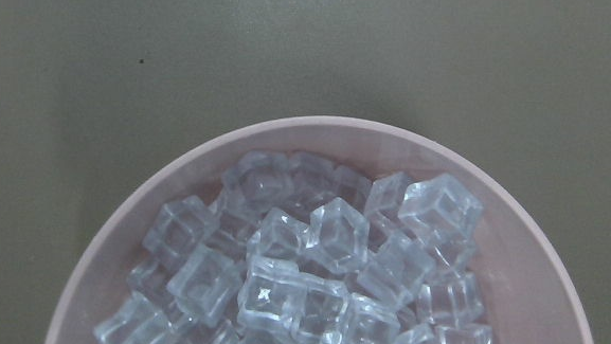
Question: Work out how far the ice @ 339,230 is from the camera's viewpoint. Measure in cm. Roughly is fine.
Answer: approximately 22 centimeters

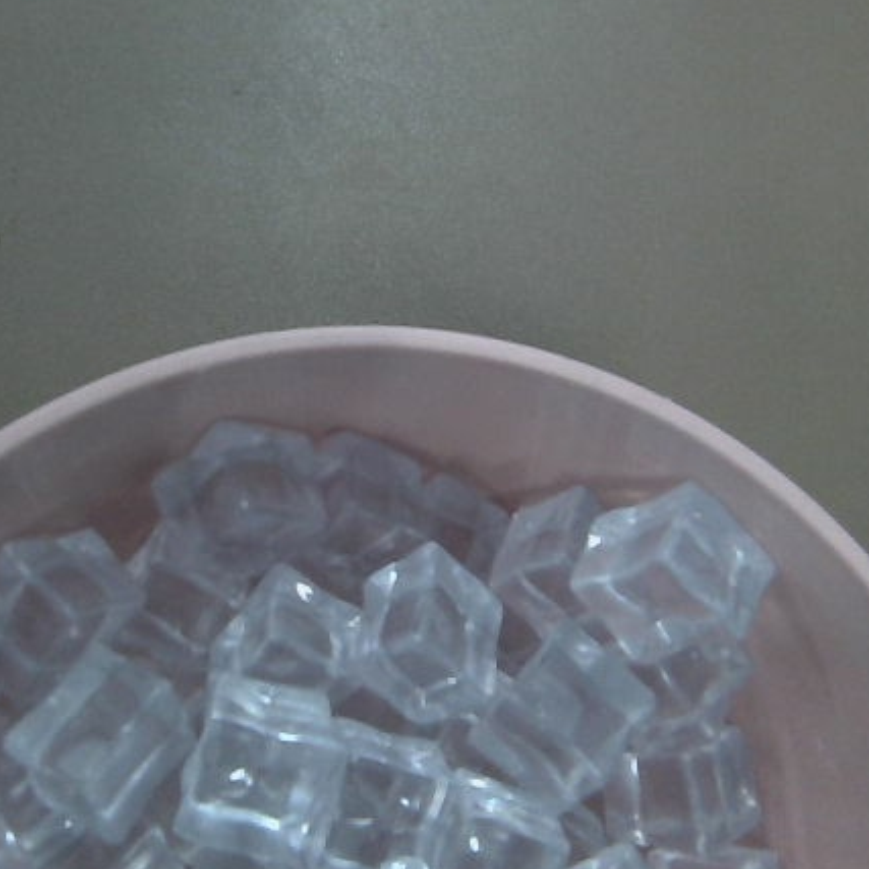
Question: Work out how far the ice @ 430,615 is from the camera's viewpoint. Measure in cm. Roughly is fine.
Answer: approximately 18 centimeters

